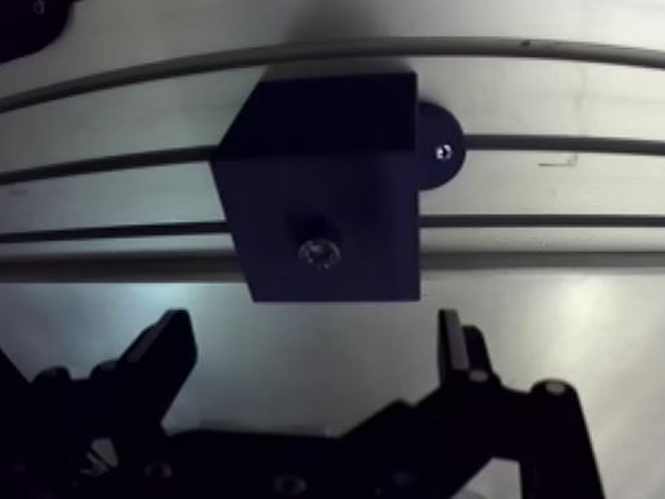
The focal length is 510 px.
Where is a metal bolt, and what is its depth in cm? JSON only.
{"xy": [317, 251], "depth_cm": 19.2}
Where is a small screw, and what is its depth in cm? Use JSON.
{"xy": [443, 149], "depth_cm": 23.3}
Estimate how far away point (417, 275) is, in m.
0.21
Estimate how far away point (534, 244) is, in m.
0.29
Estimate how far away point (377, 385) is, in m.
0.37
